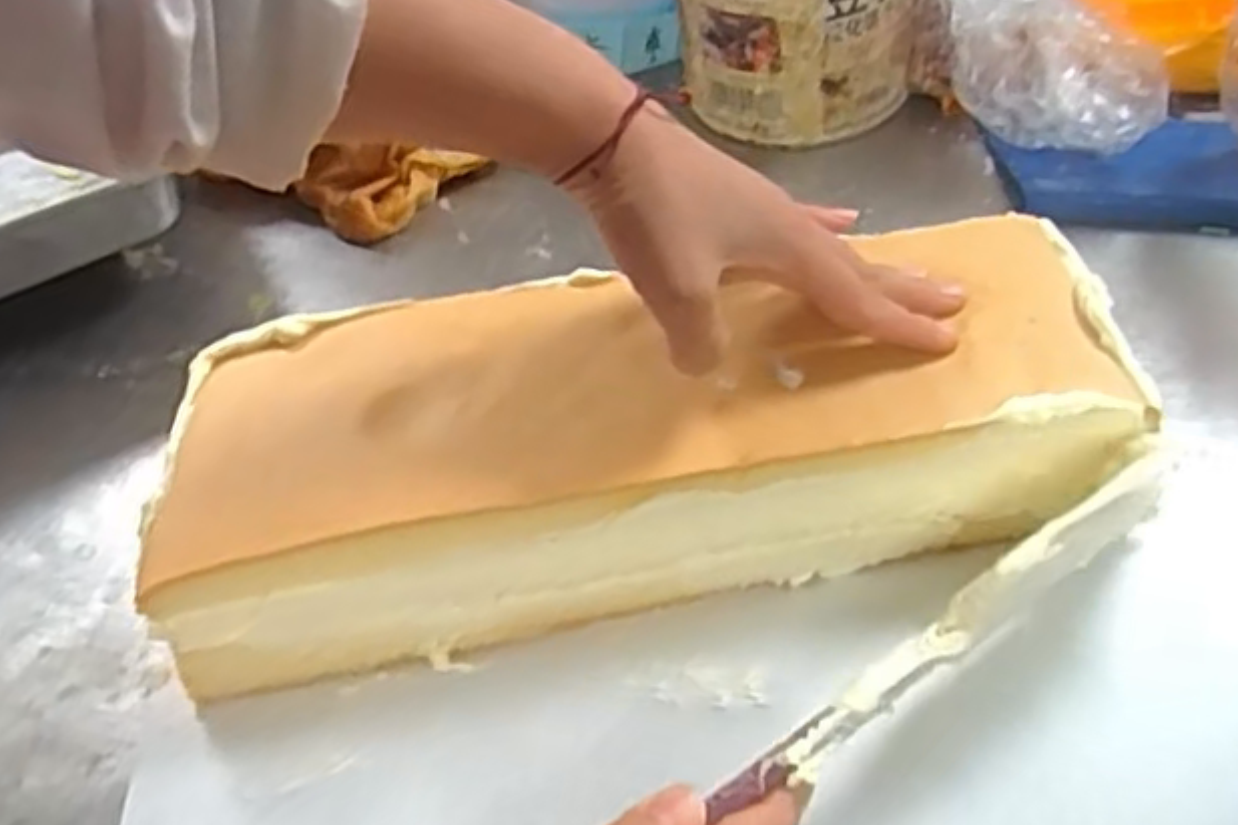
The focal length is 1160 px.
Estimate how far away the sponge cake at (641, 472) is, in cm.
44.5
